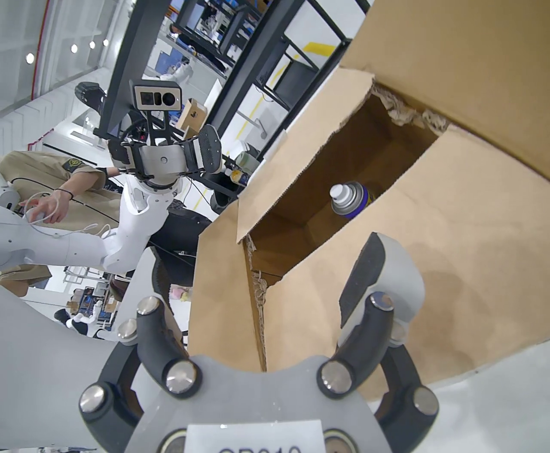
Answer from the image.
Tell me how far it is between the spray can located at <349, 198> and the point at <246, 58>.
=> 79.3 cm
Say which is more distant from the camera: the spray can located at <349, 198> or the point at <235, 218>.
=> The point at <235, 218>
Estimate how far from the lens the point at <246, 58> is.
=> 73.2 cm
